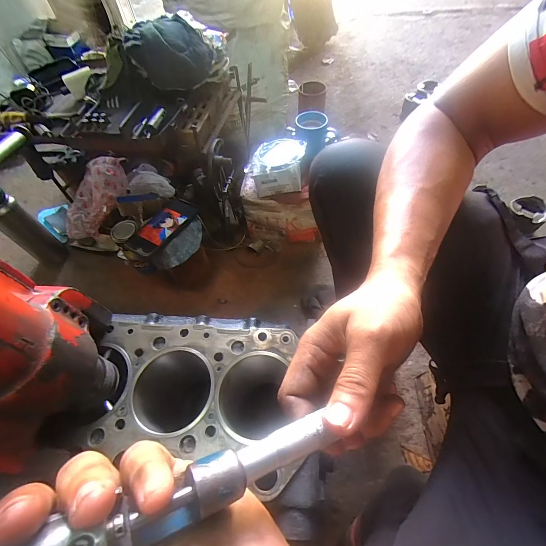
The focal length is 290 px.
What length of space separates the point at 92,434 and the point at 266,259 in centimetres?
57.9

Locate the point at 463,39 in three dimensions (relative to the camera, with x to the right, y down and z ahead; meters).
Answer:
(1.005, -1.230, 1.522)

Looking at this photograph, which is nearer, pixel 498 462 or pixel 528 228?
pixel 498 462

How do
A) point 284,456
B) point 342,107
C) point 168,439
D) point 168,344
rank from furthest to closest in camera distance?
point 342,107, point 168,344, point 168,439, point 284,456

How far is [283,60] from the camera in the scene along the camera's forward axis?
0.999 meters

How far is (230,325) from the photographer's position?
16.03 inches

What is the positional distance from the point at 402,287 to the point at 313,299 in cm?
51.8

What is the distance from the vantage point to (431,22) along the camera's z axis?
164.3 cm

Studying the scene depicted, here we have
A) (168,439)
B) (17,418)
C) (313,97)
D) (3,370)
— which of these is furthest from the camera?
(313,97)

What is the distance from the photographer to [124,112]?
1.853 feet

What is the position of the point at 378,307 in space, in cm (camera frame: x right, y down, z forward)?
(6.9, 2.2, 18.8)

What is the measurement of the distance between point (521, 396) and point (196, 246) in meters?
0.574

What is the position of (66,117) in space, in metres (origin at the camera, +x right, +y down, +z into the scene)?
(-0.428, -0.323, 0.597)

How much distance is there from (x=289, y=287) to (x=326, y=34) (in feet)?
5.002

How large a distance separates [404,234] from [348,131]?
3.423ft

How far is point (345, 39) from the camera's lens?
1.582 meters

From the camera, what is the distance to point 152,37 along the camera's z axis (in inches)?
21.85

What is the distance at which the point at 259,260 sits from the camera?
32.54 inches

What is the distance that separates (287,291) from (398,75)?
4.211 ft

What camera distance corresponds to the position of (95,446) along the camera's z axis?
323 mm

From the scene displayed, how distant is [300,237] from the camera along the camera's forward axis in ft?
2.712

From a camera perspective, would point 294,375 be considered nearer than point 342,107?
Yes

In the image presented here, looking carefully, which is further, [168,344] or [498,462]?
[168,344]
